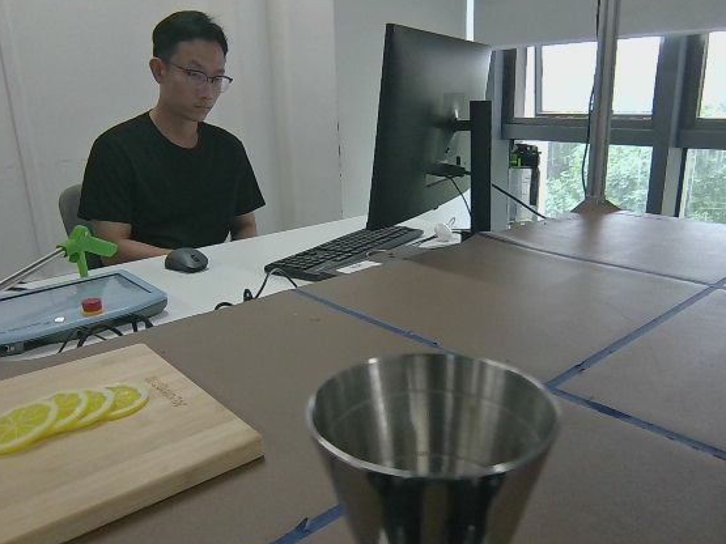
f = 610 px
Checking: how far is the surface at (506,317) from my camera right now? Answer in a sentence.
The camera is 71.1 cm from the surface at (506,317).
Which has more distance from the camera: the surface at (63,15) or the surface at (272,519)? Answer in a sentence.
The surface at (63,15) sits farther back.
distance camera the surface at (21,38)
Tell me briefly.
Around 222.0 cm.
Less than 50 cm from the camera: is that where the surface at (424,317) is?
nope
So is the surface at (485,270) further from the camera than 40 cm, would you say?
yep
